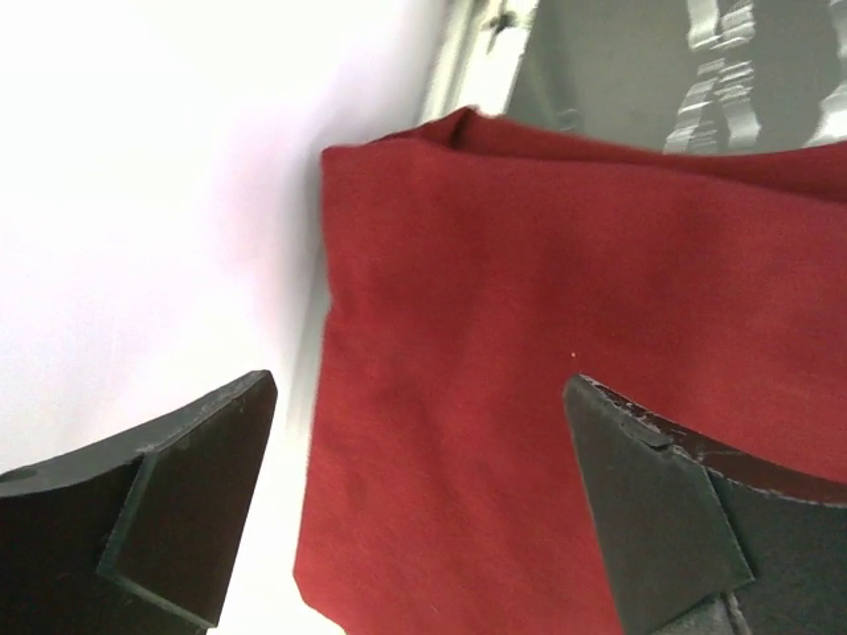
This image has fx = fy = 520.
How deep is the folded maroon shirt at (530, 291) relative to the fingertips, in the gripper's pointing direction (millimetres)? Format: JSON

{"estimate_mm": 50}

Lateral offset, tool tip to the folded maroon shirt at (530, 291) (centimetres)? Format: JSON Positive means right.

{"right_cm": 4.0}

